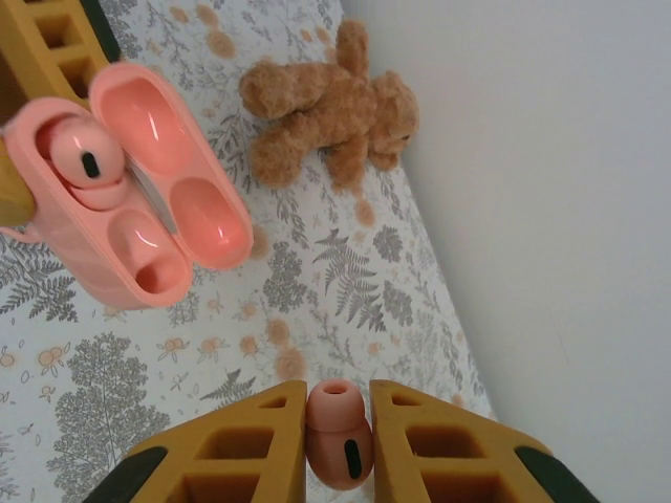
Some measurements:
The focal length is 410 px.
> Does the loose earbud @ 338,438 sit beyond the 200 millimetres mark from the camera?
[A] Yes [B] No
B
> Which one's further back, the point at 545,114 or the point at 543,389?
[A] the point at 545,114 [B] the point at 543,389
B
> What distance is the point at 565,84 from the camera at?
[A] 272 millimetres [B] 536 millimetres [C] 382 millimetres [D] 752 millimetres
B
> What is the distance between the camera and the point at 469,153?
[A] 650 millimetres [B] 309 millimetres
A
